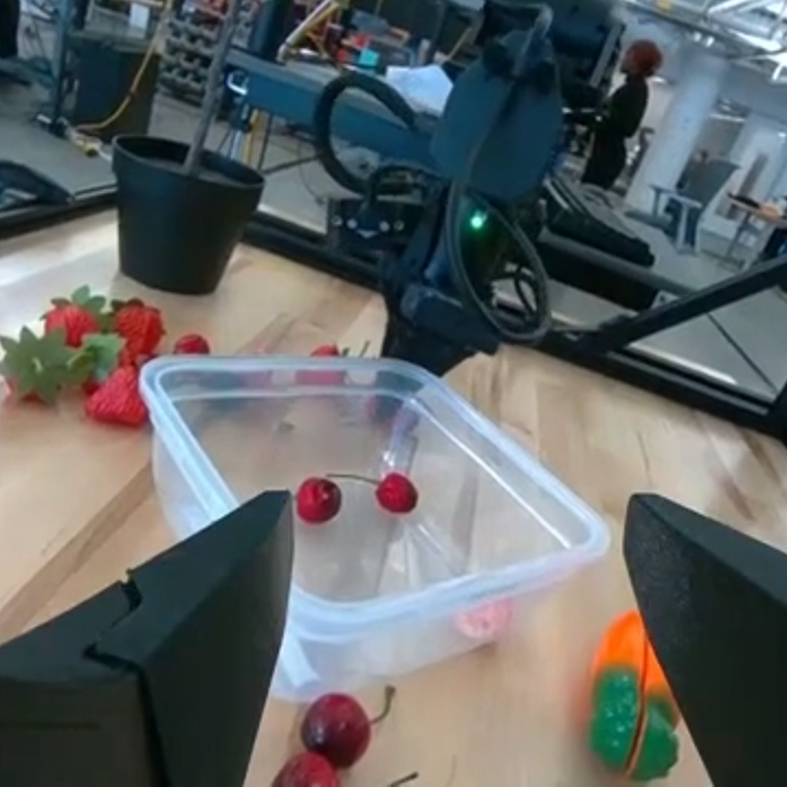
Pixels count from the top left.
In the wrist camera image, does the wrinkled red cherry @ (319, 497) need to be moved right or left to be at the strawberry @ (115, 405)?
Left.
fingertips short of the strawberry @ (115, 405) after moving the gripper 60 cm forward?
No.
